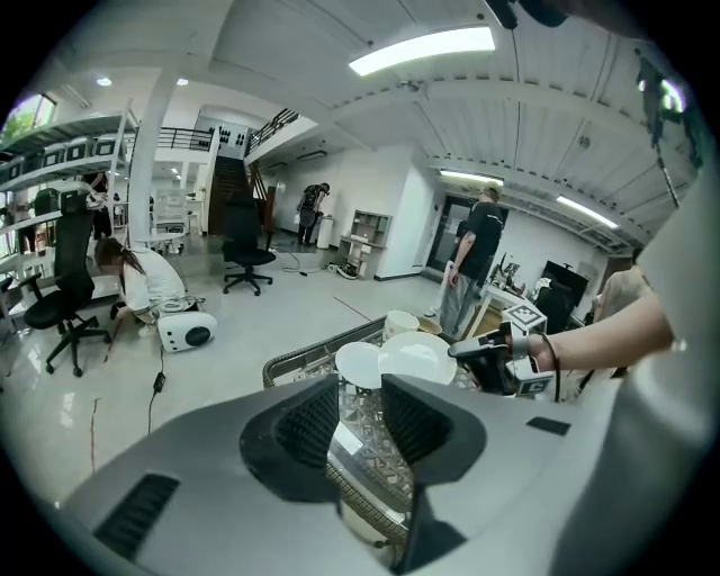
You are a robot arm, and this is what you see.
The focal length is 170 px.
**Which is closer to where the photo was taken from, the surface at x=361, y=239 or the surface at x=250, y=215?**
surface at x=250, y=215

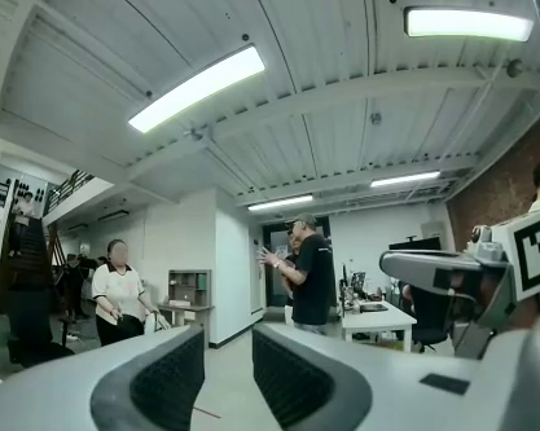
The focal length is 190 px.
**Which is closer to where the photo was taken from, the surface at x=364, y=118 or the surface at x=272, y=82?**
surface at x=272, y=82

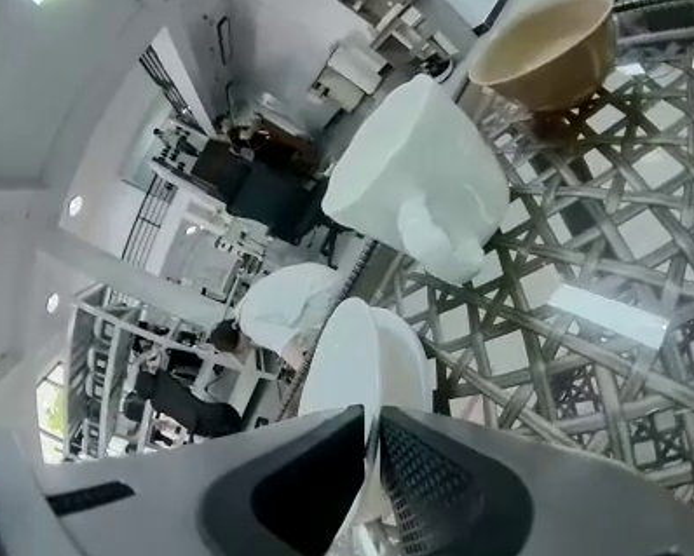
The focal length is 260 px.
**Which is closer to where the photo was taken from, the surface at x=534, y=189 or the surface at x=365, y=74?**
surface at x=534, y=189

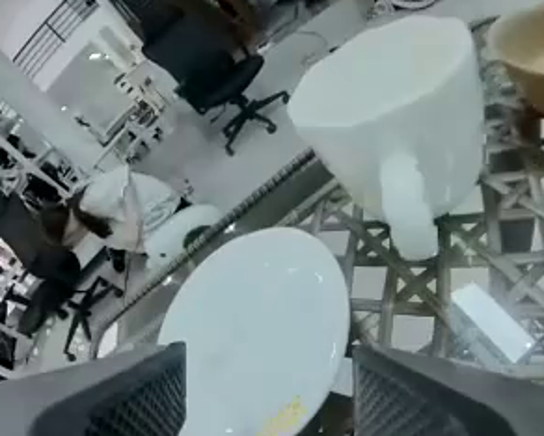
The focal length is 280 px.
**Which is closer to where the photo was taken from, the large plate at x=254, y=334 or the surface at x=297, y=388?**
surface at x=297, y=388

